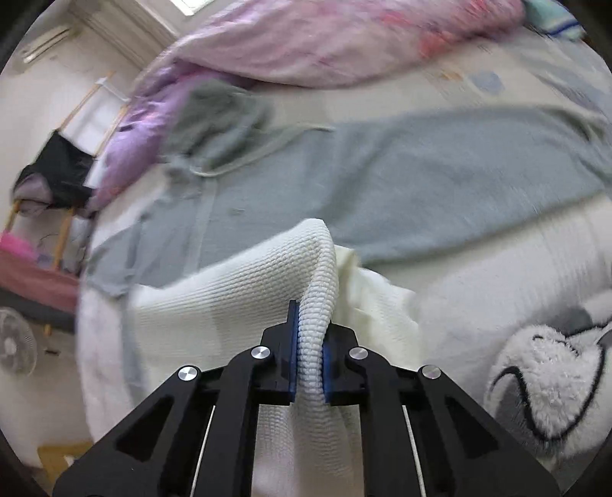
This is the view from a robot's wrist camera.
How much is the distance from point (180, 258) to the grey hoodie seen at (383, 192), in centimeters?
30 centimeters.

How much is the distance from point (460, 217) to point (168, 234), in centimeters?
43 centimeters.

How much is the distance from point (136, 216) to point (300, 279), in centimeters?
57 centimeters.

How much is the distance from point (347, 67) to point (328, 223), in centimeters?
28 centimeters.

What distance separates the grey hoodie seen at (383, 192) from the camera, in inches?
9 inches.

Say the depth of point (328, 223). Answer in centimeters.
24 centimeters.

